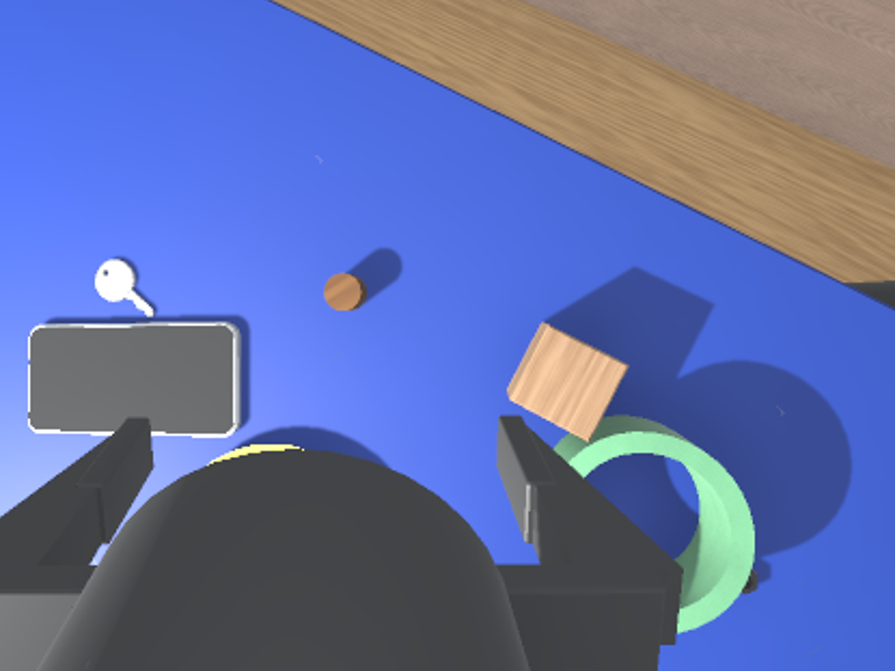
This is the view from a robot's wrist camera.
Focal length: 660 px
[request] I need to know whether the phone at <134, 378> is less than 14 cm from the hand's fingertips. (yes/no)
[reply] No
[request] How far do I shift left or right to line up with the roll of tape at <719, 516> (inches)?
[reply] 7.4 in right
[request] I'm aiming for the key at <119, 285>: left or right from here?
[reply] Left
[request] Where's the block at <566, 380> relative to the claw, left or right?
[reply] Right
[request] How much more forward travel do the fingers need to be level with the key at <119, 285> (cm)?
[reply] 28.1 cm
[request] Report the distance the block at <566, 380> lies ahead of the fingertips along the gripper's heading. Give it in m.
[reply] 0.181 m
